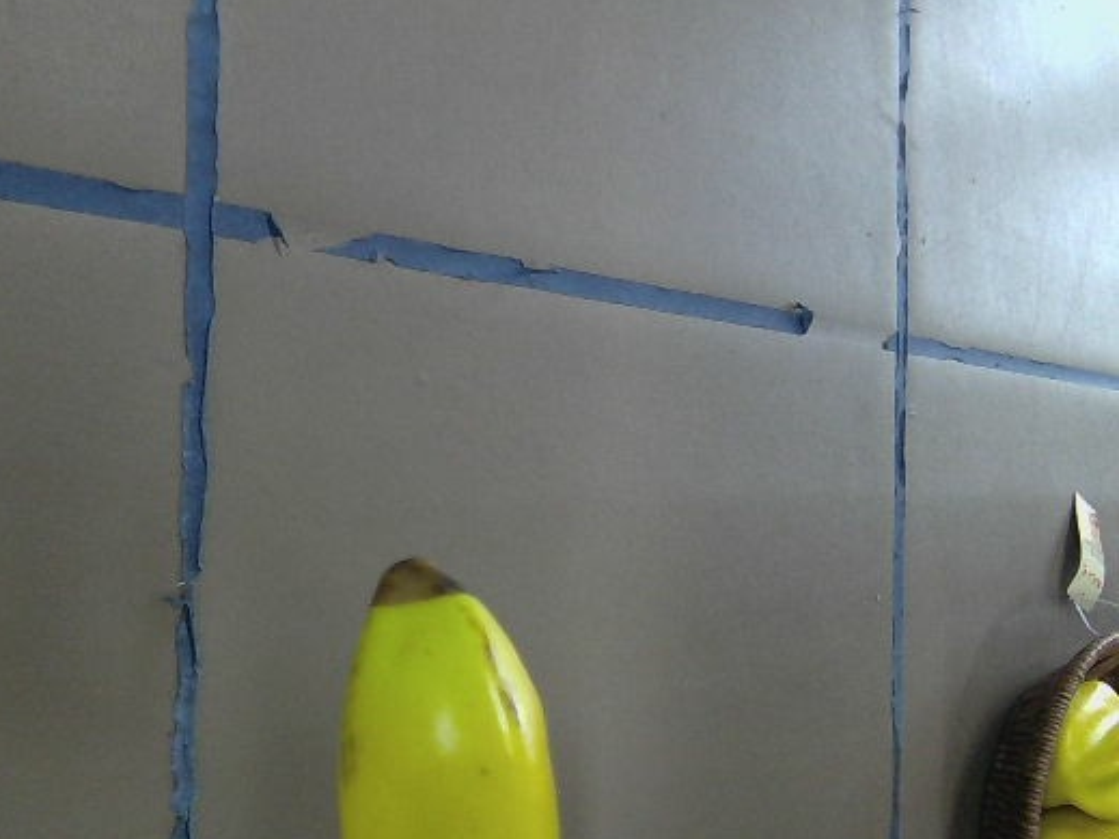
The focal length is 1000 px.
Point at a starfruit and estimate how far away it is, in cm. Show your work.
Position in the image: (1083, 777)
Opposite edges: (1081, 684), (1081, 807)
Size in the image = 807 - 684 = 123 px
Actual size ≈ 7.1 cm
Distance = focal length · actual size / size in the image = 1000 · 7.1 / 123 = 57.7 cm
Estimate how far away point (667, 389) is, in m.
0.410
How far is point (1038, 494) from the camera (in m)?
0.627
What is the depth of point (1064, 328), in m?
0.652
